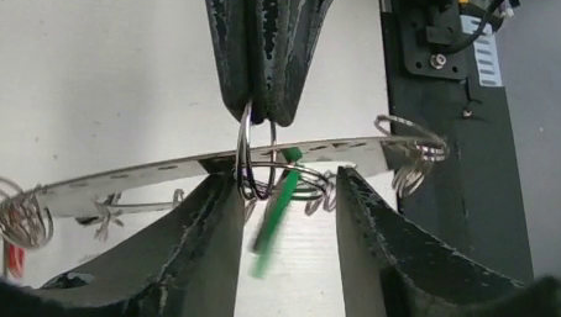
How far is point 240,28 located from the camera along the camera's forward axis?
3.93 inches

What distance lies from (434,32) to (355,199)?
40.6 centimetres

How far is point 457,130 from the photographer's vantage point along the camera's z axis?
48.3 cm

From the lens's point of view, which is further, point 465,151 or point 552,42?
point 552,42

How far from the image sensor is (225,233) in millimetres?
97

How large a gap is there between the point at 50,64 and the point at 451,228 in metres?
0.342

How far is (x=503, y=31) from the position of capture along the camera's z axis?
53.3 cm

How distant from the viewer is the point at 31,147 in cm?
35.8

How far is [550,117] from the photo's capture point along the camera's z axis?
0.529 m

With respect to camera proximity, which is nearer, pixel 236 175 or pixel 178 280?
pixel 178 280

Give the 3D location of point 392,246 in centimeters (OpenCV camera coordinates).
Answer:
(1.9, 1.4, 9.0)

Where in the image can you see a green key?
(273, 211)

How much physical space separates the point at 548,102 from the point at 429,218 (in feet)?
0.649

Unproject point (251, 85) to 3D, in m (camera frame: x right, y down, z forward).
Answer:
(-0.006, -0.015, 0.107)

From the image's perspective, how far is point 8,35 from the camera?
1.205ft

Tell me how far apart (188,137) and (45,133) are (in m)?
0.097

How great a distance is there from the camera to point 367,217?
4.07 inches

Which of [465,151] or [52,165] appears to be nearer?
[52,165]
